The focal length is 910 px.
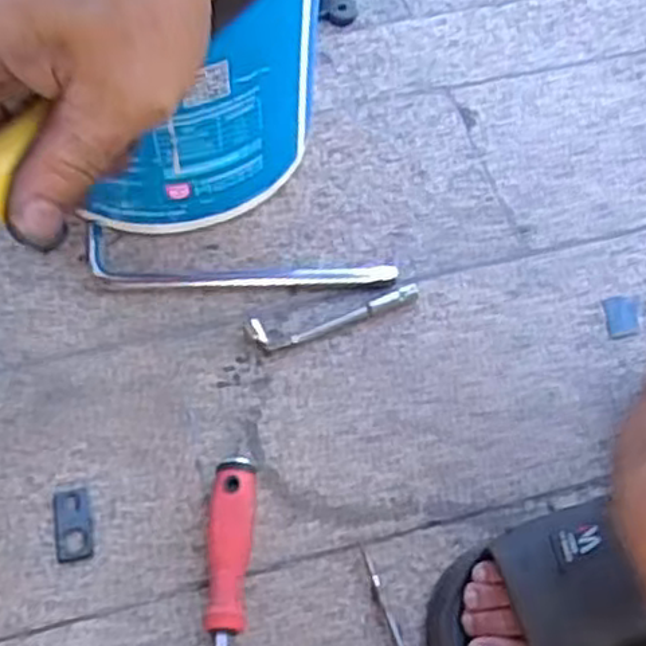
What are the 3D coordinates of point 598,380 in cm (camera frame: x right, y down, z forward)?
(20.9, 4.4, 69.1)

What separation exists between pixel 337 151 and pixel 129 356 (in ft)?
0.86

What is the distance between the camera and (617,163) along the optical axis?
803 millimetres

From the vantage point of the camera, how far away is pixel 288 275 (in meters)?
0.73

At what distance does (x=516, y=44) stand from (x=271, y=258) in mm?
343

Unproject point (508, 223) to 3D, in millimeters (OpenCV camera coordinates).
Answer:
(156, -84, 769)

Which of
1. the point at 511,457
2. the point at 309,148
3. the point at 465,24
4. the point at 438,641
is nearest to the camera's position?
the point at 438,641

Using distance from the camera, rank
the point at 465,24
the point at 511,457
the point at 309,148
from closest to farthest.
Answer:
the point at 511,457 → the point at 309,148 → the point at 465,24

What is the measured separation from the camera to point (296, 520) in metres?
0.63

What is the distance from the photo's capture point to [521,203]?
77.9 cm

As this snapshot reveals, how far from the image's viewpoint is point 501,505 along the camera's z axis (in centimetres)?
63.9

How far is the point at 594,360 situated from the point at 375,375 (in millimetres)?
169

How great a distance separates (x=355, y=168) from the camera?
0.80 meters

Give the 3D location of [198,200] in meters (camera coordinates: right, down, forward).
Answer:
(-0.098, -0.096, 0.719)

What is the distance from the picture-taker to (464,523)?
631 mm

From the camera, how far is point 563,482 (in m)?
0.65

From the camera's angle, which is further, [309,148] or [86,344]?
[309,148]

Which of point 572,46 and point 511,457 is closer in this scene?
point 511,457

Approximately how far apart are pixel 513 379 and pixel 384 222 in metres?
0.17

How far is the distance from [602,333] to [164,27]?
51.8cm

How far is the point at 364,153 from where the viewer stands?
806 millimetres

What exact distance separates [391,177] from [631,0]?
34.4 centimetres
